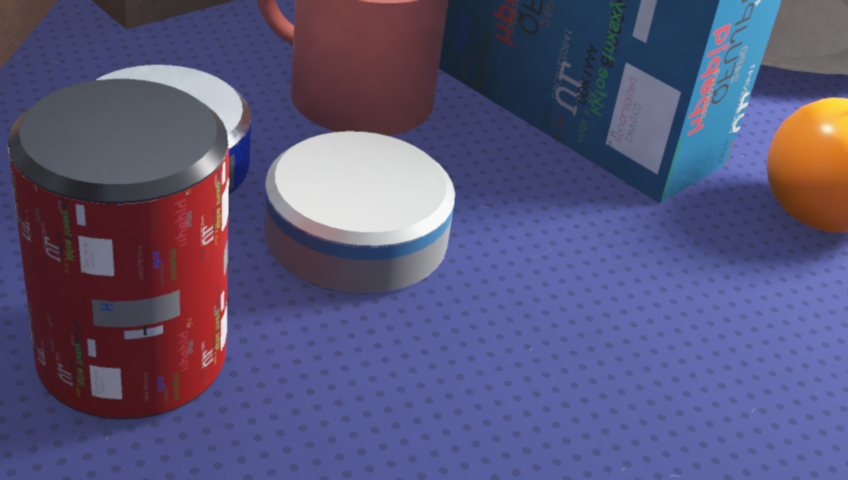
How far is point (231, 93) to the can seen at (357, 212)? Tell me briefly.
Straight-line distance, point (231, 93) to the can seen at (357, 212): 4.3 inches.
Say which is more distant from the camera: point (213, 410) or point (231, 93). Use a full sentence.
Looking at point (213, 410) and point (231, 93), the one further back is point (231, 93).
Need the camera-distance difference: point (273, 145) minus the can seen at (357, 212). Use a full sentence.
From the viewpoint, point (273, 145) is farther than the can seen at (357, 212) by approximately 3.7 inches.
